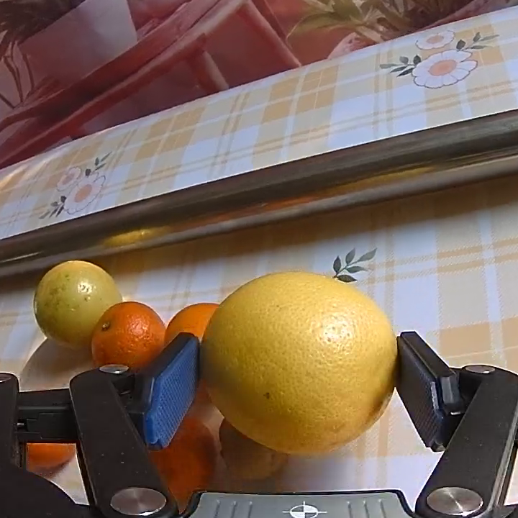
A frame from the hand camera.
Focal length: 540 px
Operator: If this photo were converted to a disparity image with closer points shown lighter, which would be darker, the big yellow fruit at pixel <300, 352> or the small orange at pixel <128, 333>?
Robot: the small orange
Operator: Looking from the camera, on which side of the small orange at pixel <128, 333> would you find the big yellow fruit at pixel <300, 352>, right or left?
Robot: right
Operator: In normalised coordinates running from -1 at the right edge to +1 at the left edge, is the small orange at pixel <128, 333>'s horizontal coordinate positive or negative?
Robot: positive
